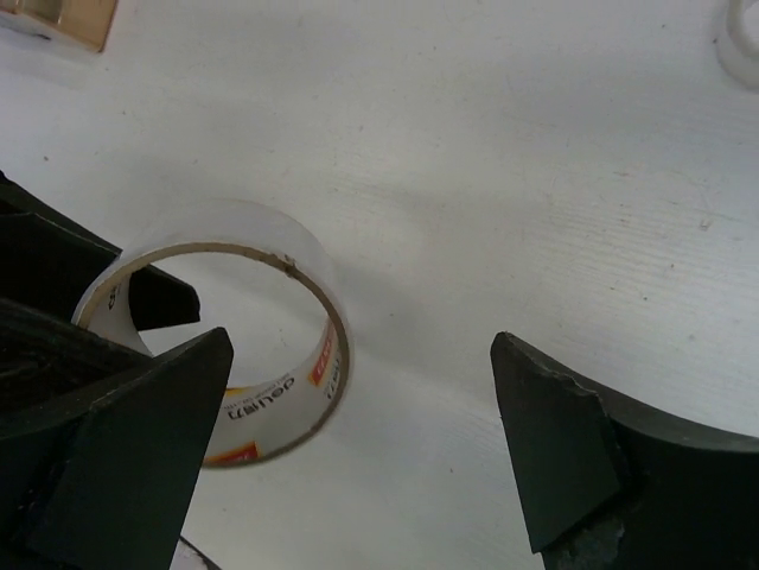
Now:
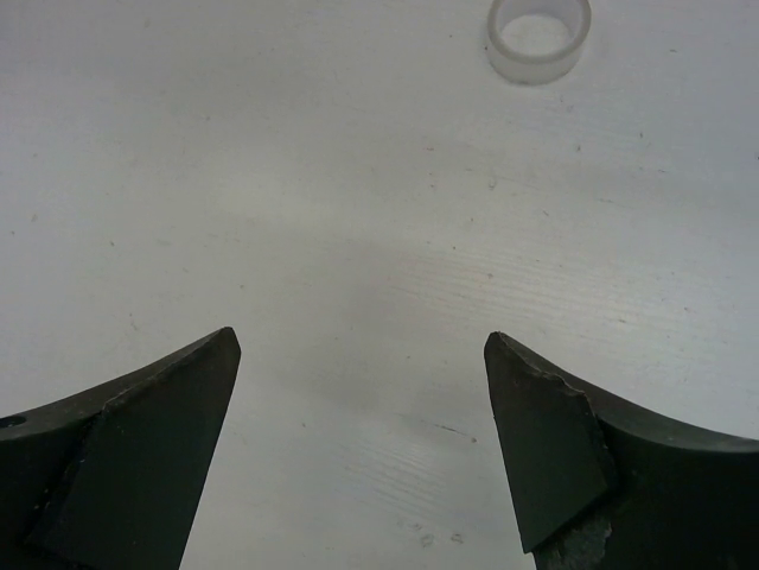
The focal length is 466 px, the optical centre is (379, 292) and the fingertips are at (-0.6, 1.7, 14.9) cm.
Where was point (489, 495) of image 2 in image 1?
out of view
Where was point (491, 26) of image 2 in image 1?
[734, 15]
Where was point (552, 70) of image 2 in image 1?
out of view
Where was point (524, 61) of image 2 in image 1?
out of view
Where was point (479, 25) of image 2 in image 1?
[712, 10]
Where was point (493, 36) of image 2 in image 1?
[736, 29]
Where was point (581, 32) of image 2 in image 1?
out of view
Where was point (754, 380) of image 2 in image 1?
out of view
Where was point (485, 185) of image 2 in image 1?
[696, 224]
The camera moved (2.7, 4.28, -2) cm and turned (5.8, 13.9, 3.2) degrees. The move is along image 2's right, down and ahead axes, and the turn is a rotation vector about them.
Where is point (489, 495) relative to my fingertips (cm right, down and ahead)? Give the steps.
Same point in image 1: out of view, so can't triangulate
Depth by eye ~ 22.6 cm
Right of the camera = (x - centre x) * depth / focal length = (489 - 379) * 22.6 / 466 = 5.3 cm
Down from the camera = (y - centre y) * depth / focal length = (495 - 292) * 22.6 / 466 = 9.8 cm
From the fingertips = (right, down, depth) - fingertips = (5.3, 9.8, 22.6) - (-0.6, 1.7, 14.9) = (5.9, 8.1, 7.7) cm
Between the fingers? no
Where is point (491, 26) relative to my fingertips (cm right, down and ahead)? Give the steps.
Same point in image 1: (734, 15)
Lens distortion: small
With the camera's turn undone = (734, 15) rotated by (-5.8, -13.9, -3.2) degrees = (557, 92)
Parallax in x = 557 - 491 = 66 px
Pixels from centre = 557 - 379 = 178 px
Depth = (focal length * move right - pixels from centre * move ahead) / parallax = (466 * 2.7 - 178 * (-2)) / 66 = (1258.2 - (-356)) / 66 = 1614.2 / 66 = 24.5 cm
Right of the camera ~ 6.0 cm
Down from the camera ~ -14.1 cm
From the fingertips = (right, down, depth) - fingertips = (6.0, -14.1, 24.5) - (-0.6, 1.7, 14.9) = (6.6, -15.8, 9.6) cm
Between the fingers? no
